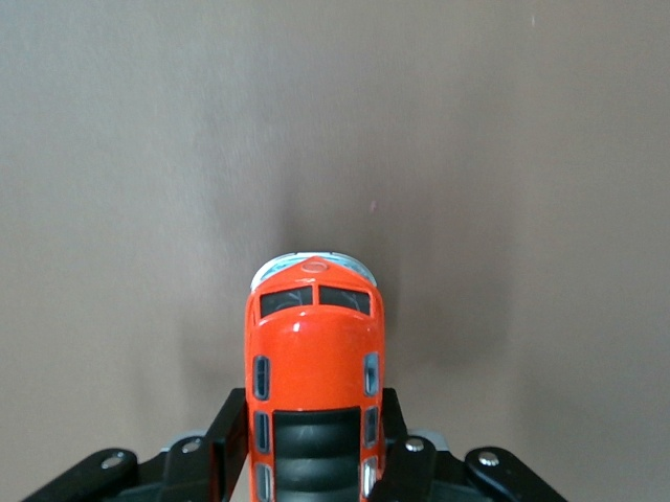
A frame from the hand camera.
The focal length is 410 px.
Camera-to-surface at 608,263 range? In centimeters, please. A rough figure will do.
The distance from the camera to the surface at 608,263 is 18 cm.
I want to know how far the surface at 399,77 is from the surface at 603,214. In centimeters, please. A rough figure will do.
The surface at 603,214 lies at a distance from the surface at 399,77 of about 11 cm.
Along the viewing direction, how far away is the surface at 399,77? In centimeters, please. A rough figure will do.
The camera is separated from the surface at 399,77 by 16 cm.
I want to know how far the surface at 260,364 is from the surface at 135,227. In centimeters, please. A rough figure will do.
From the surface at 260,364 to the surface at 135,227 it is 8 cm.
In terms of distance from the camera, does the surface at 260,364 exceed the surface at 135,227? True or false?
false
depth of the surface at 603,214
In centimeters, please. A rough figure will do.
In camera coordinates, the surface at 603,214 has a depth of 18 cm.
